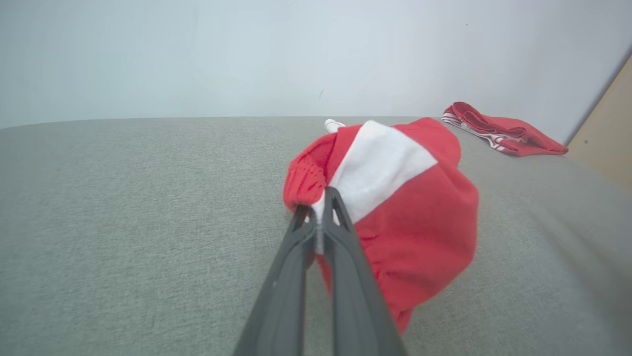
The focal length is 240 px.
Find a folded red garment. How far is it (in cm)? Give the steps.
Pixel: (503, 133)
Opposite edges: (443, 114), (564, 154)
Span in the image = sqrt((564 - 443)^2 + (154 - 114)^2) = 127 px
True span: about 24.8 cm
Depth = focal length * true span / span in the image = 240 * 24.8 / 127 = 46.9 cm
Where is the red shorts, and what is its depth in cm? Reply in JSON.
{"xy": [419, 222], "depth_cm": 12.5}
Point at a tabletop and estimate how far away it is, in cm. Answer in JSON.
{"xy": [123, 198], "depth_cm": 21.7}
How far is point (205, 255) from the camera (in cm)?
18.5
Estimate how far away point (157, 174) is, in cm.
24.7
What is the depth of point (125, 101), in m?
0.492
